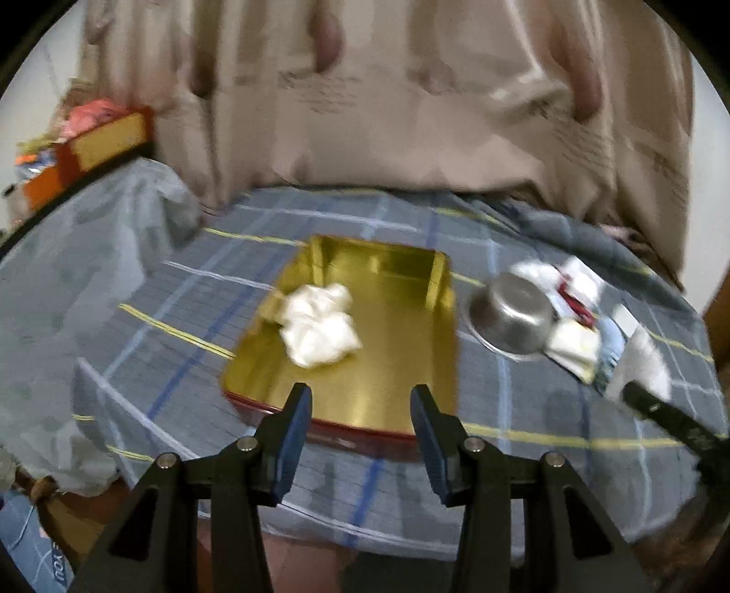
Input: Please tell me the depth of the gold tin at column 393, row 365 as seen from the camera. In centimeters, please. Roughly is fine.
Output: 27 cm
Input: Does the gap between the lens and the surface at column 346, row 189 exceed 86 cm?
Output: no
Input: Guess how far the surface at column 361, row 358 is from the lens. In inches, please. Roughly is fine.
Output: 11 in
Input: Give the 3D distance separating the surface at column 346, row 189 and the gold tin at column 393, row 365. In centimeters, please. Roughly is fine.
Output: 44 cm
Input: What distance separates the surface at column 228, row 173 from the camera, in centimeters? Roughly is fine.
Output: 55 cm
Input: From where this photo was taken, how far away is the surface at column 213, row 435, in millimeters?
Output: 203 mm
